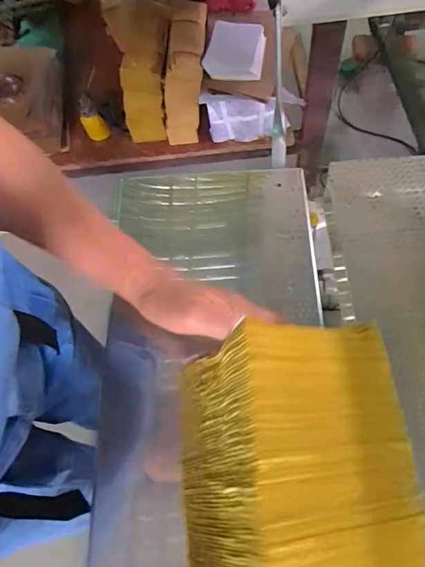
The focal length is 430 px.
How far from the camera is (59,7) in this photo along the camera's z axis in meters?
1.243

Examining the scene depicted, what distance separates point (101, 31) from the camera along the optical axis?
1248mm

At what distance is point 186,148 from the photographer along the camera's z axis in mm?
1078

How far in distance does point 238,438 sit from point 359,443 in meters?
0.081

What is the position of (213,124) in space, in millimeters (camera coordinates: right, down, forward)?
(5, -395, 1020)

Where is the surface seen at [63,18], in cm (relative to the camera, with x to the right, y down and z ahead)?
(-45.1, -81.2, 125.3)

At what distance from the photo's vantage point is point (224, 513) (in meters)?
0.313

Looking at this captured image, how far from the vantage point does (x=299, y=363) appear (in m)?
0.304

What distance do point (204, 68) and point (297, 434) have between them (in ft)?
2.731

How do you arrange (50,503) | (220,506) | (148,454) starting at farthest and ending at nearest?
1. (148,454)
2. (50,503)
3. (220,506)

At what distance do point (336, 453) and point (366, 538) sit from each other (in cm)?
4.8

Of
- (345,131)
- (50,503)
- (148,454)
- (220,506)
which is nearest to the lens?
(220,506)

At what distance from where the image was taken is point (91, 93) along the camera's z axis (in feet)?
3.384

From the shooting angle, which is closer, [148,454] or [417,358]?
[417,358]

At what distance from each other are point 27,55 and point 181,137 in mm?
456

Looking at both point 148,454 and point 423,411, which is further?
point 148,454

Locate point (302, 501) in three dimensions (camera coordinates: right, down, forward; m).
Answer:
(0.055, 0.128, 0.273)

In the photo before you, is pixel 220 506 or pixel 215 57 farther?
pixel 215 57

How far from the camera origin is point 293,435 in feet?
0.935

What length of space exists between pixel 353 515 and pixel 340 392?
7.2 centimetres

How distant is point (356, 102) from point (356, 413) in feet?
4.927

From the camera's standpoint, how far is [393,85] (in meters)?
1.394

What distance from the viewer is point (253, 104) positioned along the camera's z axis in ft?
3.148
